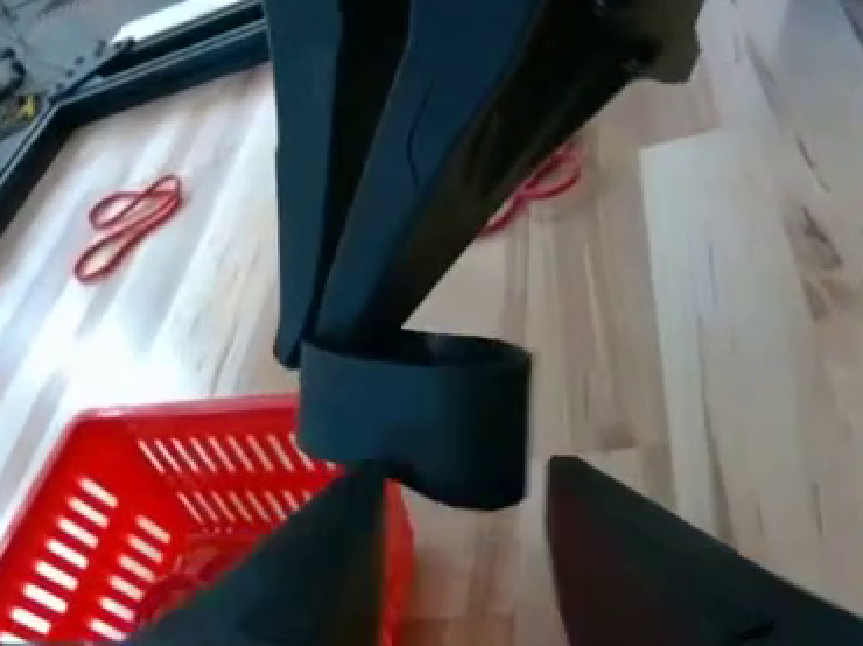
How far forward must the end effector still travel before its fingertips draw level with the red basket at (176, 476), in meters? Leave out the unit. 0.117
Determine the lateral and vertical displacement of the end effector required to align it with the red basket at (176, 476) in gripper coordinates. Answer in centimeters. left: 8.4 and down: 6.1
